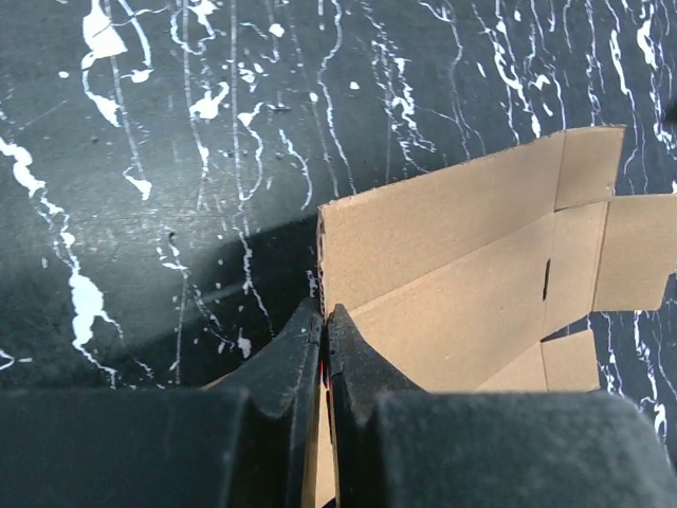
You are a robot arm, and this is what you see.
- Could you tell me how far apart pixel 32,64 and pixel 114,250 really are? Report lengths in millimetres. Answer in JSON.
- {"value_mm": 76}
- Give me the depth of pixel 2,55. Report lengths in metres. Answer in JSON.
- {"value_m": 0.166}
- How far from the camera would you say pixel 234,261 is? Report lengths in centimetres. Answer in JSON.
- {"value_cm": 20.8}
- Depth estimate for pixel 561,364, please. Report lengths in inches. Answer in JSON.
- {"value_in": 12.7}
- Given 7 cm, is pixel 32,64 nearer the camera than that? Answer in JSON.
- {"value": false}
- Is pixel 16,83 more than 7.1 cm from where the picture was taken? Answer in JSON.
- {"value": true}
